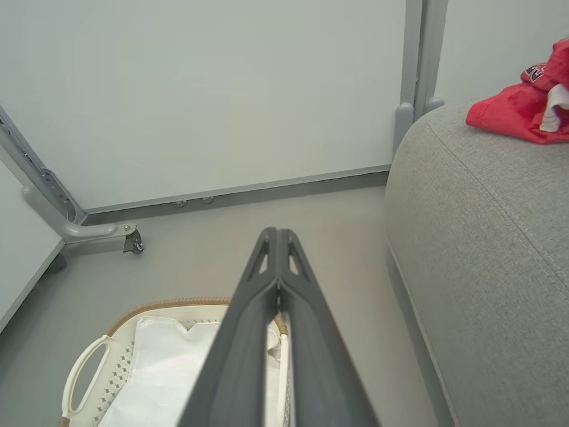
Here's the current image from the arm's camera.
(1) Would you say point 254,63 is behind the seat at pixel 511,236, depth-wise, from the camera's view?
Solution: Yes.
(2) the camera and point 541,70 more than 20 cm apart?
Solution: Yes.
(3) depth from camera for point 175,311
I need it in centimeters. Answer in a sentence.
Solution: Point 175,311 lies at roughly 47.9 cm from the camera.
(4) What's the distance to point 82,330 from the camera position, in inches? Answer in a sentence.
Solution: Point 82,330 appears at a camera distance of 25.3 in.
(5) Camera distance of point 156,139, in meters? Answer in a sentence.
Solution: The depth of point 156,139 is 0.733 m.
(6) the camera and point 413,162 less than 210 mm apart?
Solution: No.
